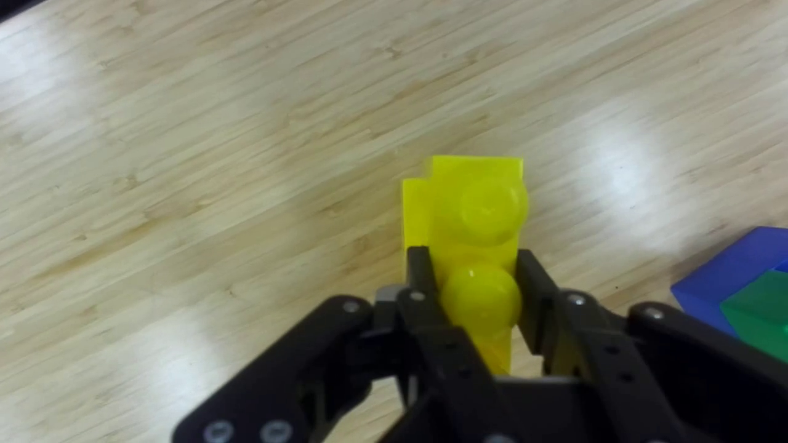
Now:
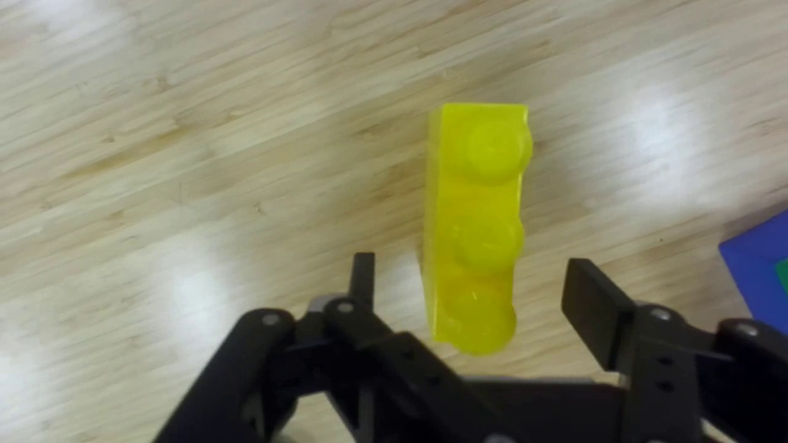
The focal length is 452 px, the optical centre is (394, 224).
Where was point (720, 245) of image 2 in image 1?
[672, 287]
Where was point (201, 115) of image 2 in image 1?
[170, 207]
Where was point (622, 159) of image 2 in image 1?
[569, 214]
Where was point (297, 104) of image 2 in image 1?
[261, 189]
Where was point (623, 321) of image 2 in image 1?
on the gripper
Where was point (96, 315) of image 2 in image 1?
[71, 414]
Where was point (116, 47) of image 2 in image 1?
[87, 151]
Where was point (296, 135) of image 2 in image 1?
[263, 218]
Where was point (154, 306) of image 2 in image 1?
[129, 399]
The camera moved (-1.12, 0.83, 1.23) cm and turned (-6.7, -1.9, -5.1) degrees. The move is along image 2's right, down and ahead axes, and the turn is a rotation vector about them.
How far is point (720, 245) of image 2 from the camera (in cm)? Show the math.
Same point in image 1: (672, 287)
Lens distortion: small
With the camera's turn undone = (672, 287) rotated by (6.7, 1.9, 5.1) degrees = (685, 260)
Shift in x = 685 − 720 = -35 px
Pixels from centre = 685 − 394 = 291 px
Depth = (focal length × move right − pixels from centre × move ahead) ÷ shift = (452 × (-1.12) − 291 × 1.23) ÷ (-35) = (-506.24 − 357.93) ÷ (-35) = -864.17 ÷ (-35) = 24.7 cm
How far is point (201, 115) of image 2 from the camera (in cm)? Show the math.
Same point in image 1: (170, 207)
Lens distortion: small
With the camera's turn undone = (170, 207) rotated by (6.7, 1.9, 5.1) degrees = (190, 135)
Shift in y = 135 − 115 = 20 px
Pixels from centre = 135 − 224 = -89 px
Depth = (focal length × move down − pixels from centre × move ahead) ÷ shift = (452 × 0.83 − (-89) × 1.23) ÷ 20 = (375.16 − (-109.47)) ÷ 20 = 484.63 ÷ 20 = 24.2 cm
